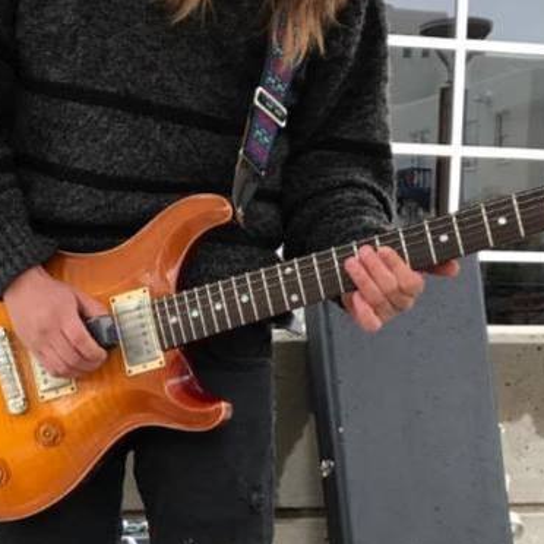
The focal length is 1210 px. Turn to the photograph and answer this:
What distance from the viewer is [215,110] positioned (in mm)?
1874

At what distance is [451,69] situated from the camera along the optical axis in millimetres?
8118

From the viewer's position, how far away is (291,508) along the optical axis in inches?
148

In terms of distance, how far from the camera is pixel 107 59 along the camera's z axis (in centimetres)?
180

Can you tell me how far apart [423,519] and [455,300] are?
26.5 inches

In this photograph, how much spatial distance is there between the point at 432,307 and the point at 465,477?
0.52 metres

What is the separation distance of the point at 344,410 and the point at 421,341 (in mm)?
336

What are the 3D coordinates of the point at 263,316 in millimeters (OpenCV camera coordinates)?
(-13, 68, 1885)

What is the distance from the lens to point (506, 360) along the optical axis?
3991 mm

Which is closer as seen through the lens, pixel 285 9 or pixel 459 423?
pixel 285 9

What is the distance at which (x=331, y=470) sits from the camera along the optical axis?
3634 mm

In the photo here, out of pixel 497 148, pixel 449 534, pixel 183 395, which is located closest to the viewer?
pixel 183 395

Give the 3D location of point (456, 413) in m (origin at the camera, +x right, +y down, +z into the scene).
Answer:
(0.56, 0.43, 3.75)

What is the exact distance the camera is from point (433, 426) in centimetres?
372

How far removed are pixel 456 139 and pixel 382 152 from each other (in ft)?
20.2

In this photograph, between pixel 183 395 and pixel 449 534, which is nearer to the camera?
pixel 183 395

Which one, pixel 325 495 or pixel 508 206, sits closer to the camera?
pixel 508 206

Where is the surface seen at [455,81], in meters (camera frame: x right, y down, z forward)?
(1.24, -1.28, 8.10)

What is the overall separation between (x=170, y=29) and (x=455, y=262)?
592 millimetres

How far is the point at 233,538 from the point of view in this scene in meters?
1.79

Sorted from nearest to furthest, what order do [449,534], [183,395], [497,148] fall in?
[183,395]
[449,534]
[497,148]

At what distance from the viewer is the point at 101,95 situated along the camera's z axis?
5.92ft

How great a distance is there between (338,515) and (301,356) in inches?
18.9
